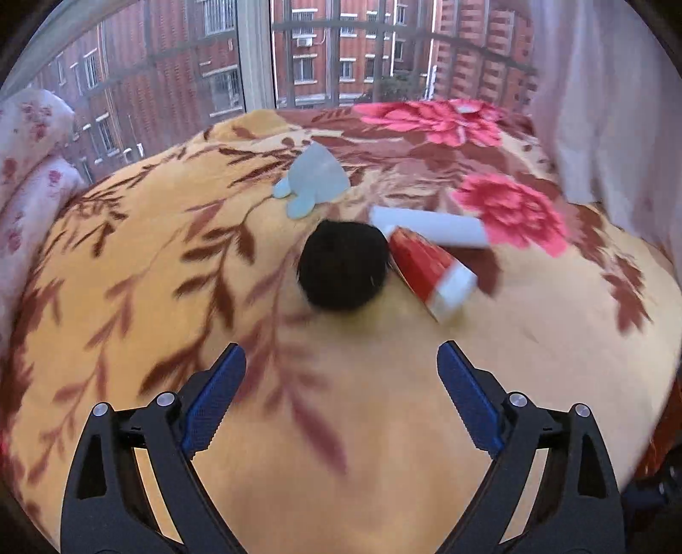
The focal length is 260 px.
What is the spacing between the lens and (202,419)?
67 millimetres

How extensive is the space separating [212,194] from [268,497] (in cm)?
30.4

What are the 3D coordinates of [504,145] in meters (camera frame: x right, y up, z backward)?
(0.332, 0.271, -0.416)

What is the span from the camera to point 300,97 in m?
0.511

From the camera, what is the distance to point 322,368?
0.163 m

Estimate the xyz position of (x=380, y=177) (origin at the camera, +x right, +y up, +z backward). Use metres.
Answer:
(0.047, 0.125, -0.311)

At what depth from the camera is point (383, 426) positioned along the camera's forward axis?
132 mm

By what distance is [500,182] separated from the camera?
32.8 centimetres

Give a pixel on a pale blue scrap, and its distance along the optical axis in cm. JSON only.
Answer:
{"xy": [313, 177], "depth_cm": 25.0}

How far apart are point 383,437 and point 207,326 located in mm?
143

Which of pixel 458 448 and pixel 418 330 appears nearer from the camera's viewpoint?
pixel 458 448

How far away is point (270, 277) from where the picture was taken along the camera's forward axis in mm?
207

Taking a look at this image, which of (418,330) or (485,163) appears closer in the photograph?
(418,330)

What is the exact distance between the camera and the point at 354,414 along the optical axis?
13.9 centimetres

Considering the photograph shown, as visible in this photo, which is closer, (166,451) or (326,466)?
(166,451)

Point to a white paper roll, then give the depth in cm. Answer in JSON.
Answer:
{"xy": [429, 227], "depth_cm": 22.6}

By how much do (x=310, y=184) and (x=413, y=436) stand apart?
23.6cm

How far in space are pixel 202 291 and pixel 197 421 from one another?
148 millimetres

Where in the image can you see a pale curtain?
(605,106)

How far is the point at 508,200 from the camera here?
0.293 meters
